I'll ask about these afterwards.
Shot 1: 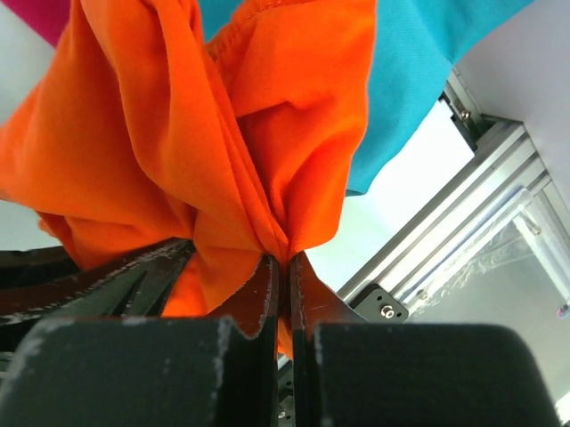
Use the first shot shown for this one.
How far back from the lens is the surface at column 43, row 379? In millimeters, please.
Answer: ~31 mm
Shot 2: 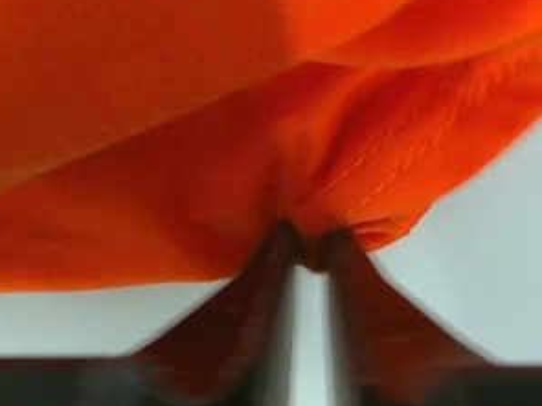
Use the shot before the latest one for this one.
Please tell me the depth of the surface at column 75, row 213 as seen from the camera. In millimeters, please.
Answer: ~175 mm
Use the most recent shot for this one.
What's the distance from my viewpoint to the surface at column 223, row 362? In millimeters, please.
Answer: ~80 mm
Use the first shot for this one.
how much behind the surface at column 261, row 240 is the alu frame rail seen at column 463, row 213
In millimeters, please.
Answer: ~235 mm
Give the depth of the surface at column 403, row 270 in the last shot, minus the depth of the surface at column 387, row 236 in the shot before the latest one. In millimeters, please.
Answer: -200 mm
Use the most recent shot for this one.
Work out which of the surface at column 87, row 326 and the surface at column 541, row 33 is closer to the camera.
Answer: The surface at column 541, row 33
